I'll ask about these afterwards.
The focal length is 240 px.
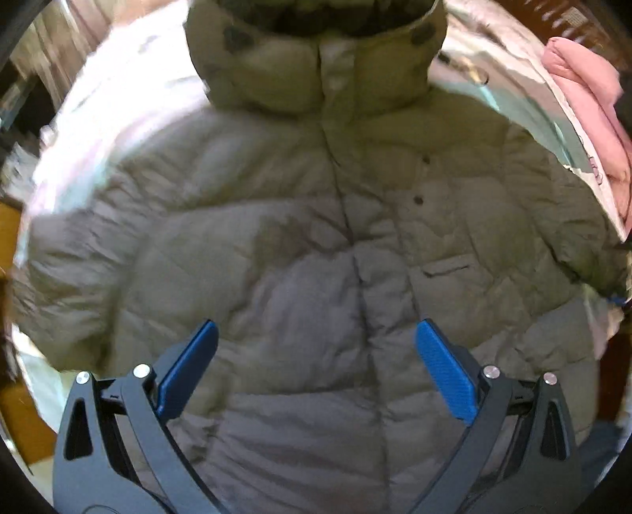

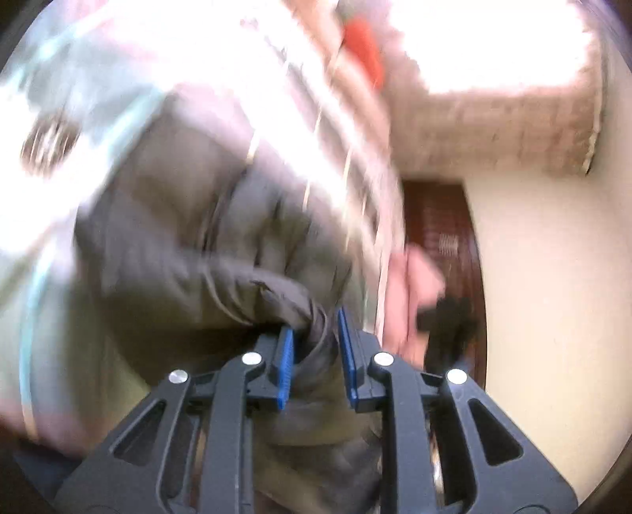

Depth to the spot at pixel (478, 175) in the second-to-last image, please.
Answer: 212 mm.
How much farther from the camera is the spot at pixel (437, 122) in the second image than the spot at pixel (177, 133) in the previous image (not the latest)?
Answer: 1087 mm.
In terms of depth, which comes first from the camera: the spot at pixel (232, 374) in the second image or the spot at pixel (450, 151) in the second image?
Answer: The spot at pixel (232, 374) in the second image.
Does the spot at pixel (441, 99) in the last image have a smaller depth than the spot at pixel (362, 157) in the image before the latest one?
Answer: No.
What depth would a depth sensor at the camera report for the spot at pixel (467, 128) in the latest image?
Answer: 1258 mm.
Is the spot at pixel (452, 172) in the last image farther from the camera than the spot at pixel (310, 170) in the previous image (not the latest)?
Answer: Yes.
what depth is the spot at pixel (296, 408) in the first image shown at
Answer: 163 mm.
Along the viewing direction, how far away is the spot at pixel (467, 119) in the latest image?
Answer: 1197 mm.
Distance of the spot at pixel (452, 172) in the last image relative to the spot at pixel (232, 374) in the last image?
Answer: 2049 mm.
